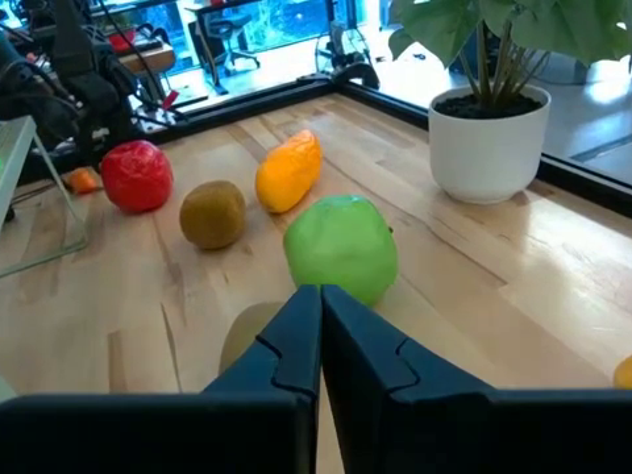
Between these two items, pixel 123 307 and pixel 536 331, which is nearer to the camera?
pixel 536 331

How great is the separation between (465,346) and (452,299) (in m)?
0.04

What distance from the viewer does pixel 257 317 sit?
249 mm

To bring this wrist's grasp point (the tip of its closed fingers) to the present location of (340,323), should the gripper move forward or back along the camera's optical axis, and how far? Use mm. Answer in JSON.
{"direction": "back", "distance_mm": 25}

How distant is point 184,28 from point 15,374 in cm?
425.6

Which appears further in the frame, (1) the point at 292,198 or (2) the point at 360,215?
(1) the point at 292,198

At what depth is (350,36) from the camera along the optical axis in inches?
136.61

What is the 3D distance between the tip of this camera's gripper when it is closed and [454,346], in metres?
0.18

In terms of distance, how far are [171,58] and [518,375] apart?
5.380 ft

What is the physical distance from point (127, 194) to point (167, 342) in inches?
8.50

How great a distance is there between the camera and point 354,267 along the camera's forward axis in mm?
265

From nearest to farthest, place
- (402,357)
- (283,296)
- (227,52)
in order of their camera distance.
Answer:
(402,357) < (283,296) < (227,52)

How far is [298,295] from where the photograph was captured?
98mm

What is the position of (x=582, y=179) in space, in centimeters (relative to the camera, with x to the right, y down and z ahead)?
(22.5, -4.8, 37.6)

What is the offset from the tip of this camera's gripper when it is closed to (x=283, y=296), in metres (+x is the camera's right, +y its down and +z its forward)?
(-0.028, 0.028, 0.217)

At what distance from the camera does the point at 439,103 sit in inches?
15.41

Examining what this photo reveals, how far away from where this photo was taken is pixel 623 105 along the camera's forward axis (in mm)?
2594

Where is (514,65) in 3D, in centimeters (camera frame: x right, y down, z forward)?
(15.1, -13.2, 33.6)

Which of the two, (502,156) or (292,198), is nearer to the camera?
(502,156)

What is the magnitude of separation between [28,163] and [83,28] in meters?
0.21

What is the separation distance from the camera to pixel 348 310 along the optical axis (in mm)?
90

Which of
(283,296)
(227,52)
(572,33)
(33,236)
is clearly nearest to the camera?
(572,33)

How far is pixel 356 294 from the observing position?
0.891ft

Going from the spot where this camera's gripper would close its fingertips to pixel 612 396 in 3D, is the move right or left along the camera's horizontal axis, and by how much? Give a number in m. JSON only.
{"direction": "right", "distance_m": 0.023}

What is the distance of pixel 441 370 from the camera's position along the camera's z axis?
0.217 feet

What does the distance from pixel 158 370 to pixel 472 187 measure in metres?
0.29

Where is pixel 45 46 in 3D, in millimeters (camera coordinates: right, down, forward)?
(-359, -253, 537)
